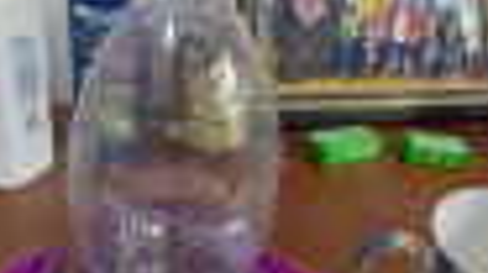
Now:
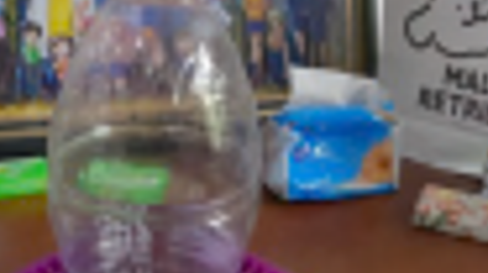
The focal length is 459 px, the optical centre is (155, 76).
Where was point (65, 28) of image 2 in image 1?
[373, 13]
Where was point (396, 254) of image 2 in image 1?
out of view
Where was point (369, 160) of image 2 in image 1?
out of view
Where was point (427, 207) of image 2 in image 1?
out of view
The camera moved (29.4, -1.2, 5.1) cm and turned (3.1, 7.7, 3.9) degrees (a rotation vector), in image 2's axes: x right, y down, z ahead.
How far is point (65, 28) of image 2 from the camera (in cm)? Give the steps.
Match in image 1: (373, 13)
Lens distortion: too large to triangulate
Estimated depth: about 50.9 cm
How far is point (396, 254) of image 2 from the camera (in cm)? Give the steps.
Match in image 1: out of view, so can't triangulate
Estimated depth: about 31.1 cm
